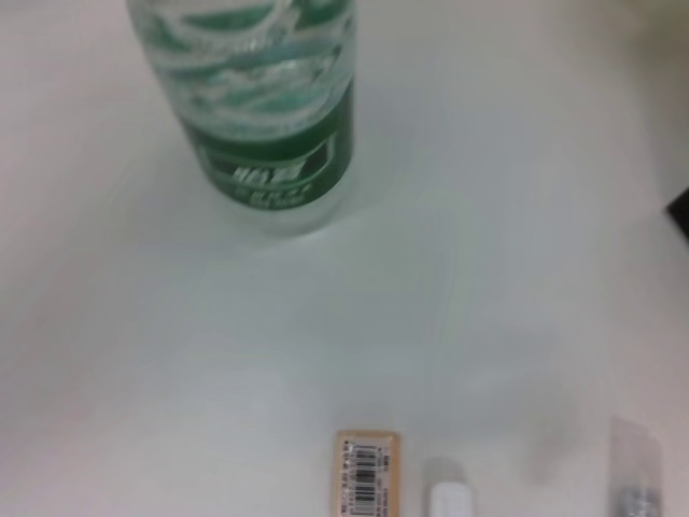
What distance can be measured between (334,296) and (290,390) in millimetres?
40

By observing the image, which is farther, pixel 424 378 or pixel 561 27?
pixel 561 27

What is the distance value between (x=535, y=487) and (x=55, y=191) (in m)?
0.219

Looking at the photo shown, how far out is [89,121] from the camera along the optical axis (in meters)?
0.279

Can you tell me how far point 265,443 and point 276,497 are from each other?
1.9 cm

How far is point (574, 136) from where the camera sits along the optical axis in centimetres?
27.9

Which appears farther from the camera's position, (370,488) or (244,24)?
(370,488)

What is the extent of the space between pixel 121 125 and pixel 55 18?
0.212 ft

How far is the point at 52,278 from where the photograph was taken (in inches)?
10.11

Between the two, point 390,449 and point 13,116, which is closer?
point 390,449

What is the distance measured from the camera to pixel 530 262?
261 millimetres

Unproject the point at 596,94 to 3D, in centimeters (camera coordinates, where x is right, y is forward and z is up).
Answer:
(10.6, 28.6, 7.2)

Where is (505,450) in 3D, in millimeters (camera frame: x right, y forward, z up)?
(56, 238, -69)

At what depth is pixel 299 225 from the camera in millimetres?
255

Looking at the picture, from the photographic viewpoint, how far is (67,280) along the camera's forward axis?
0.256m

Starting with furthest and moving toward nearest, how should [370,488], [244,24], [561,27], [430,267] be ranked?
[561,27], [430,267], [370,488], [244,24]

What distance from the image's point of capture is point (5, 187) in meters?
0.269

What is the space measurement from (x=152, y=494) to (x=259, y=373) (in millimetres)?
55

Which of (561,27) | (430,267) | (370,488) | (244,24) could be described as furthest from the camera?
(561,27)

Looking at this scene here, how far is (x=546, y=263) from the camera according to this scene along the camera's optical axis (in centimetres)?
26.1

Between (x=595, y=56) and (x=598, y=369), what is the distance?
0.459 feet

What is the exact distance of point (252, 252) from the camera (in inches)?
10.29

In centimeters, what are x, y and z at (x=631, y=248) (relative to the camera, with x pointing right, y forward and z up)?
(11.2, 26.3, 0.5)
